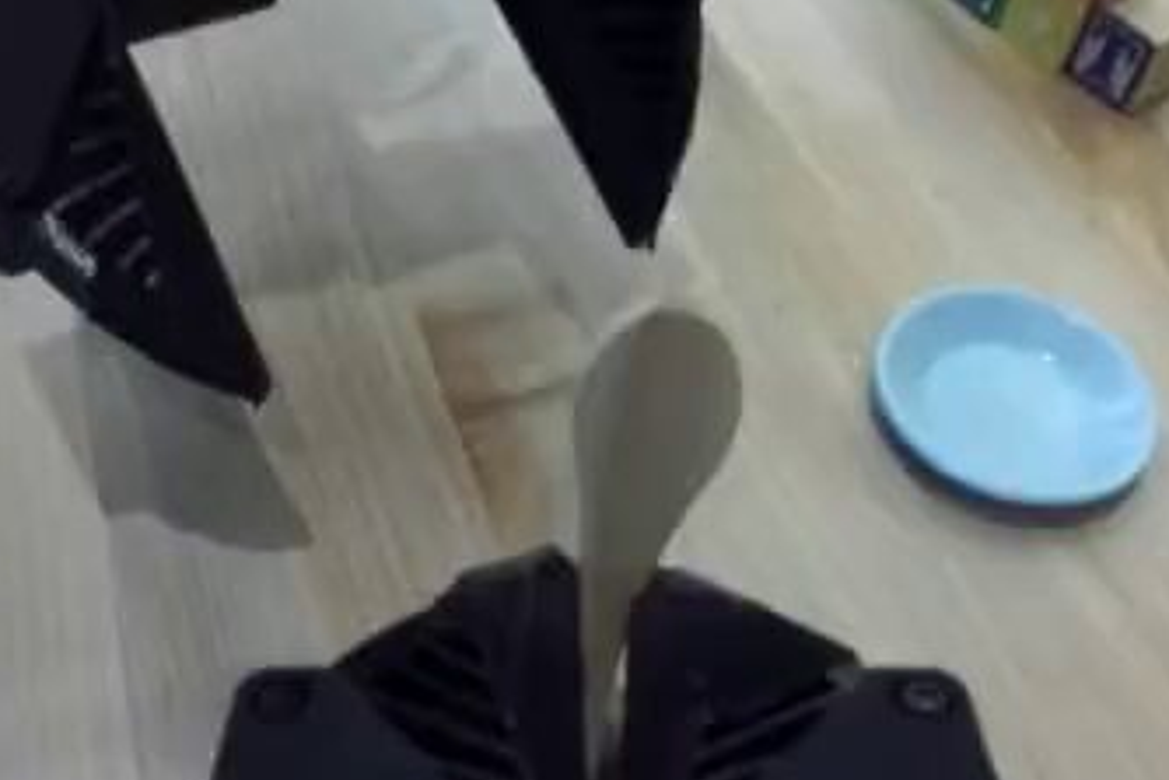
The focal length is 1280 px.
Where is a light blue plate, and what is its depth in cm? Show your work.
Location: (1013, 393)
Edges: (883, 334), (1146, 465)
Apparent size = √((1146 − 883)² + (465 − 334)²) = 294 px
True size ≈ 7.8 cm
Depth = focal length × true size ÷ apparent size = 1280 × 7.8 ÷ 294 = 34.0 cm
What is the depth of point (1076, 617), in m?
0.323
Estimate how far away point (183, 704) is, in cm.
28.9
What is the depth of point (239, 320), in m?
0.268
